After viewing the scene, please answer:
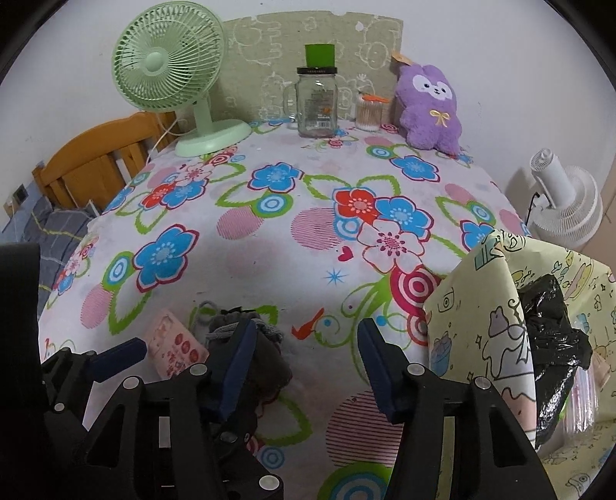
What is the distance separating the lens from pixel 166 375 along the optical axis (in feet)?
0.401

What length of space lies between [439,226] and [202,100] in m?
0.467

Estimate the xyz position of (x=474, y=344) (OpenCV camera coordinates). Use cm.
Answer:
(8.0, 3.8, 8.7)

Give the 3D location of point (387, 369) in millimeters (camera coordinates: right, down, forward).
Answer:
(28, 37, 74)

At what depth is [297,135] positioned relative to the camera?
413 mm

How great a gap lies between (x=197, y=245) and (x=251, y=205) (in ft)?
0.262

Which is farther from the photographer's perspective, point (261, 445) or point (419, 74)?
point (419, 74)

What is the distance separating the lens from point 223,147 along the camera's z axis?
395mm

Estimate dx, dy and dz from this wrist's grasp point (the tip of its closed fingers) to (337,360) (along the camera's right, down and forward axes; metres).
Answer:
(0.021, 0.031, 0.026)

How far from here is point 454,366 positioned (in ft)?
0.329

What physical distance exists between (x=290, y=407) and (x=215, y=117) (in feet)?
2.053

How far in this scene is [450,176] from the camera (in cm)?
31.4

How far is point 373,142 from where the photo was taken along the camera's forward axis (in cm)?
38.4

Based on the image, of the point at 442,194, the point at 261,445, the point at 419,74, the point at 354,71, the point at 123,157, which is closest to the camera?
the point at 261,445

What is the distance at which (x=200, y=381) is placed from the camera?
70 mm

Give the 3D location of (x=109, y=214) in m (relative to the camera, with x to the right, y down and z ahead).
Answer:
(-0.331, -0.084, 0.292)

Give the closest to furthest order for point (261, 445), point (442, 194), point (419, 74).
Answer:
point (261, 445), point (442, 194), point (419, 74)

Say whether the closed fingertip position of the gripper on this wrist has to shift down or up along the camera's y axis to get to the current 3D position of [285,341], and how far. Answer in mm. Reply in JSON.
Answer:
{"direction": "down", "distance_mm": 20}

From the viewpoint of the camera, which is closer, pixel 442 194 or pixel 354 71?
pixel 442 194

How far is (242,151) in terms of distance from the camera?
14.73 inches

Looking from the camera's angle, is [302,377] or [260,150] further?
[260,150]

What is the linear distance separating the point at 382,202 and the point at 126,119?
698mm

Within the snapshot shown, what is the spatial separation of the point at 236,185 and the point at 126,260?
174 millimetres

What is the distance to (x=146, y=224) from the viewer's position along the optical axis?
0.263 m

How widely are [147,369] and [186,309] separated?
0.065 metres

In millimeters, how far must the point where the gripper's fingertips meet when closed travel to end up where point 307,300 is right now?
58

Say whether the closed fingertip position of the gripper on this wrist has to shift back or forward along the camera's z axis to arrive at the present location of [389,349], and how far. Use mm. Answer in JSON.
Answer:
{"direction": "back", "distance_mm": 44}
